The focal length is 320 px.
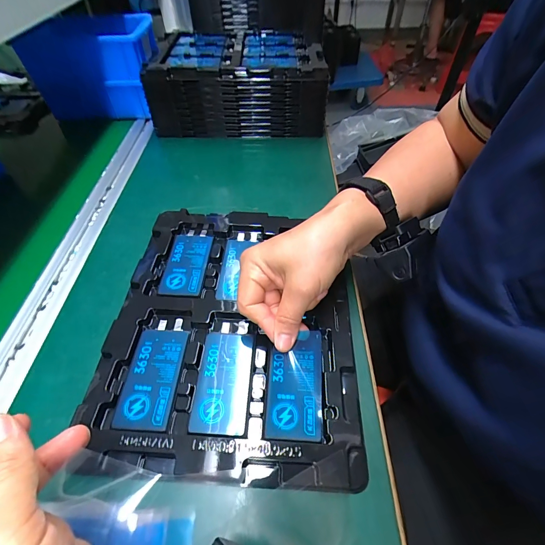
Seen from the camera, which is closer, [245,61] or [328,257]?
[328,257]

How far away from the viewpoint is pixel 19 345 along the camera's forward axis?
297 millimetres

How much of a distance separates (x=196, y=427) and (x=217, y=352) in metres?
0.062

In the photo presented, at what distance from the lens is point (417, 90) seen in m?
2.306

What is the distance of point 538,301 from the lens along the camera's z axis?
193 mm

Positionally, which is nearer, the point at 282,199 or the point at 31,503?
the point at 31,503

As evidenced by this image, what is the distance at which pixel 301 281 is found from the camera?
0.797ft

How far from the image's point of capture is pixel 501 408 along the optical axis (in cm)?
20.0

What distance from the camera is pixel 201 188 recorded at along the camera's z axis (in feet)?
1.446

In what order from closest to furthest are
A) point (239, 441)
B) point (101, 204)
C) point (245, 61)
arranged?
point (239, 441) < point (101, 204) < point (245, 61)

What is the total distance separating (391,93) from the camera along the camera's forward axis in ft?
7.166

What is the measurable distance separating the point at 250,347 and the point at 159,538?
141 mm

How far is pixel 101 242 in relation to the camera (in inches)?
14.56

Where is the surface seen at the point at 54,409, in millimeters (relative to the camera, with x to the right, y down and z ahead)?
(-176, 110, 255)

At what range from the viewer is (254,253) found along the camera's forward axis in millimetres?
261

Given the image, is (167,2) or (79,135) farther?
(167,2)

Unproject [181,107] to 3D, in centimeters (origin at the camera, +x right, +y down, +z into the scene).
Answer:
(-14.0, -25.3, 48.5)

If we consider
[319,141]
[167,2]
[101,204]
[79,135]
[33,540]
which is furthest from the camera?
[167,2]

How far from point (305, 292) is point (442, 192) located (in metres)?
0.188

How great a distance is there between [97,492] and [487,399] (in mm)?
273

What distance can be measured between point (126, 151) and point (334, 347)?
0.452 meters

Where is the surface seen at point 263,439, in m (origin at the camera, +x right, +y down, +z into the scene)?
(-0.007, 0.123, 0.232)

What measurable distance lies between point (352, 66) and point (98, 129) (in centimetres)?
208.0
